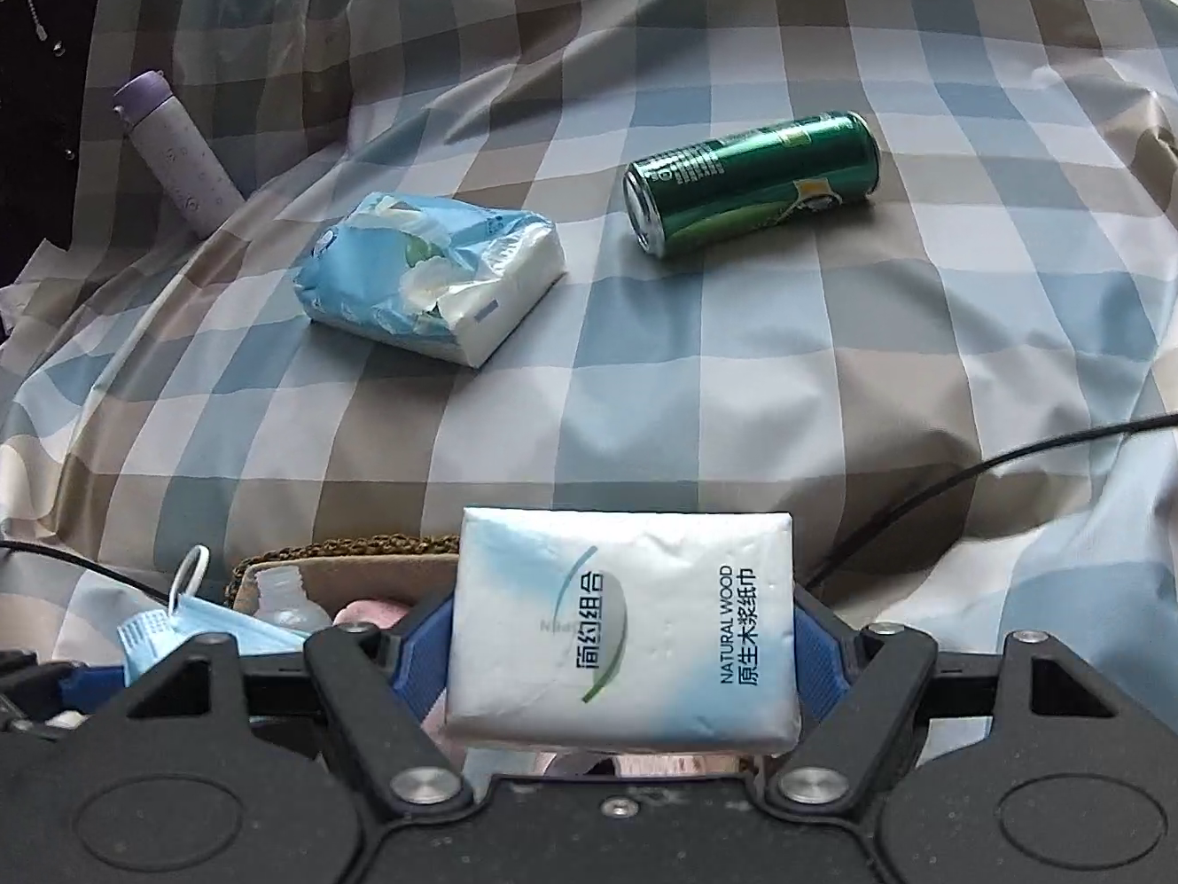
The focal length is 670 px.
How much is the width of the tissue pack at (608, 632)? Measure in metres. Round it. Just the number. 0.07
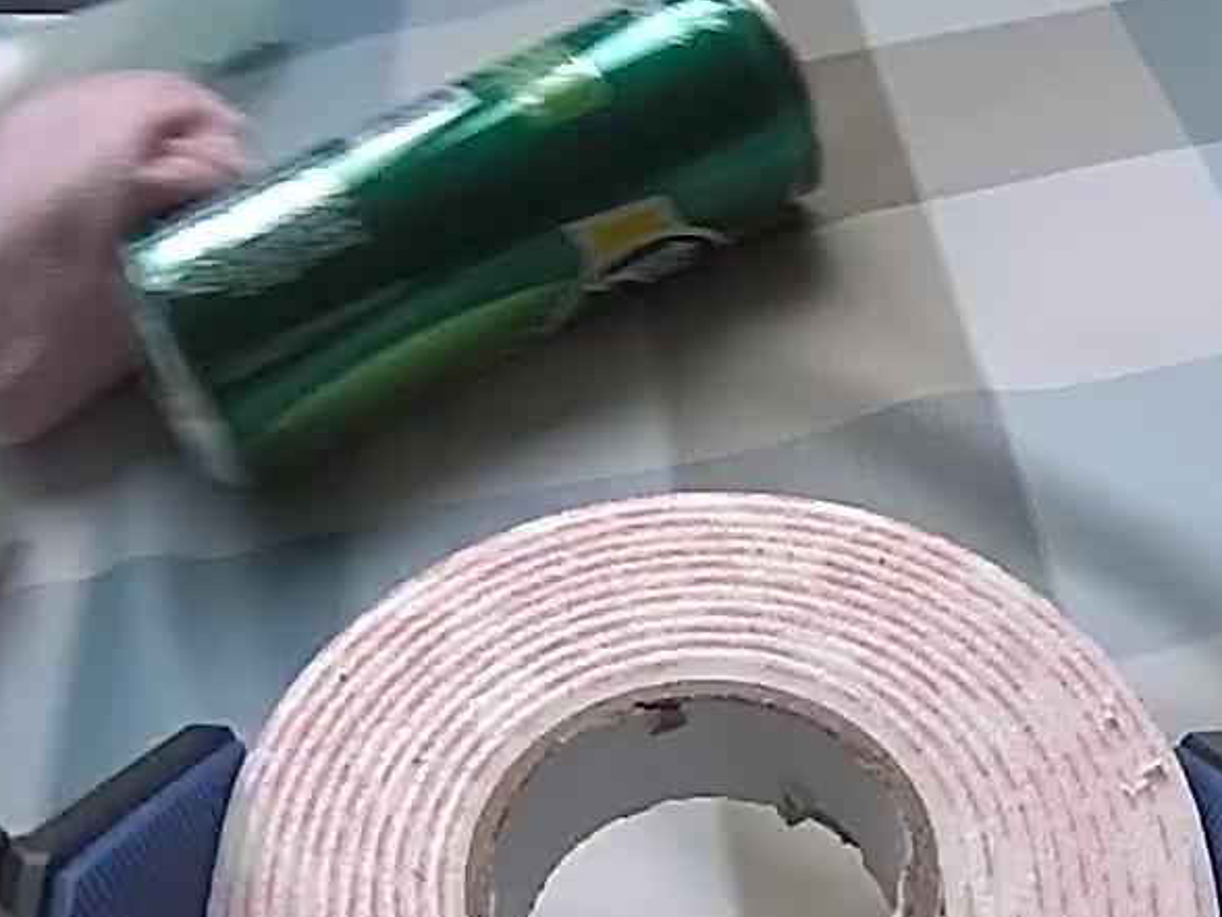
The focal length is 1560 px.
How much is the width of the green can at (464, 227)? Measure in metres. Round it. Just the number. 0.05
